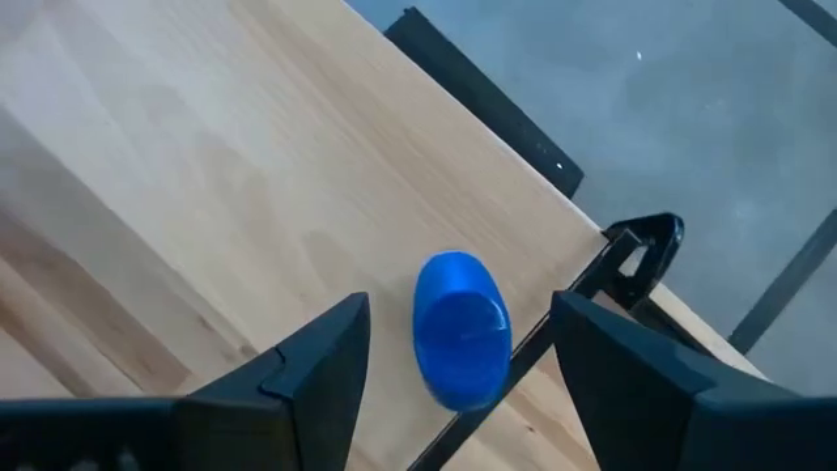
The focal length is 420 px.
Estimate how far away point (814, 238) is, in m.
1.312
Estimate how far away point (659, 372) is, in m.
0.065
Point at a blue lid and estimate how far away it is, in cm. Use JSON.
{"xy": [461, 315], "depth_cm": 16.8}
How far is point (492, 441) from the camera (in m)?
0.404
